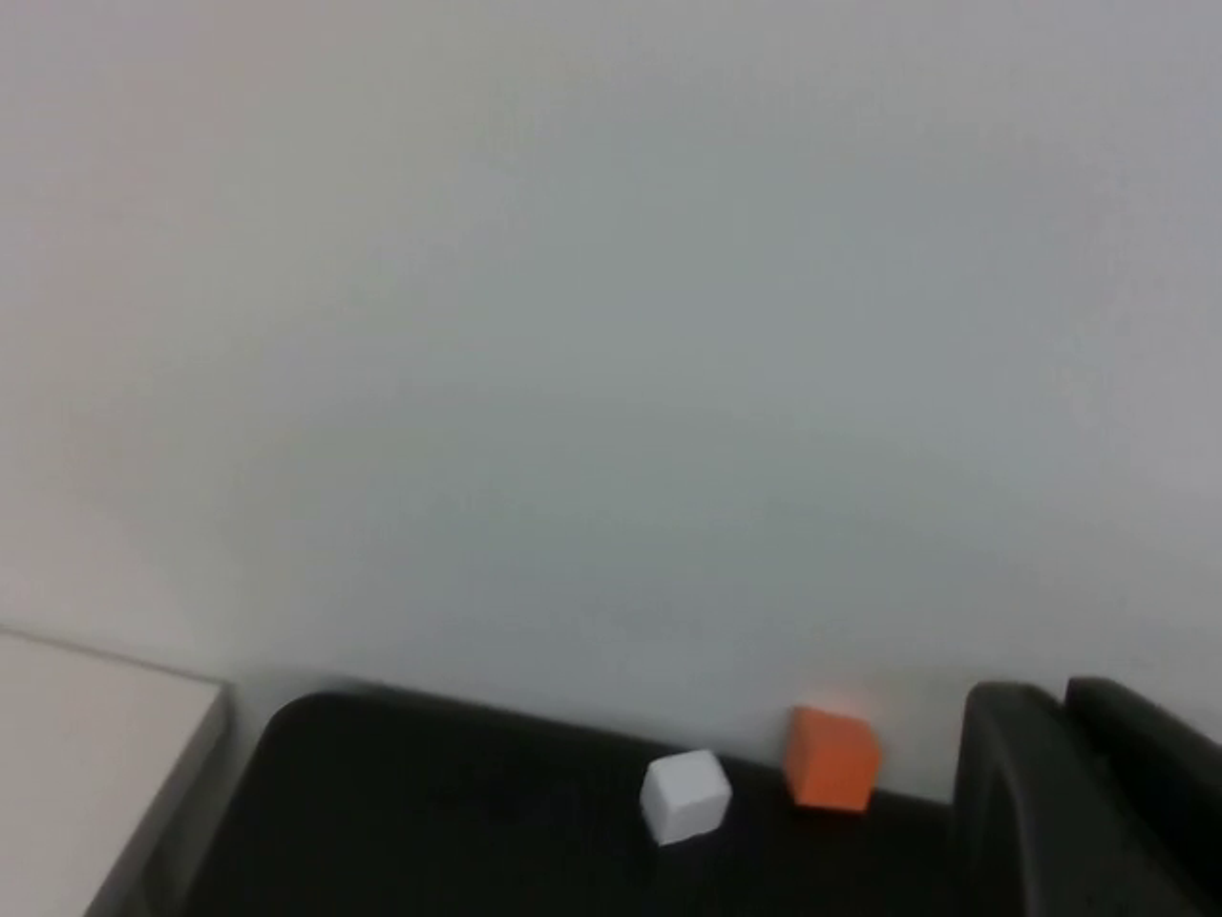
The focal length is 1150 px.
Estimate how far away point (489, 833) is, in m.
0.582
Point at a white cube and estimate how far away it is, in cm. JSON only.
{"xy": [686, 795], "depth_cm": 57.2}
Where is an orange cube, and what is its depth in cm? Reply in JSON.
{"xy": [831, 759], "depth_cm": 60.0}
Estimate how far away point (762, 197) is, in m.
0.446
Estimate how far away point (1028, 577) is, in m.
0.534
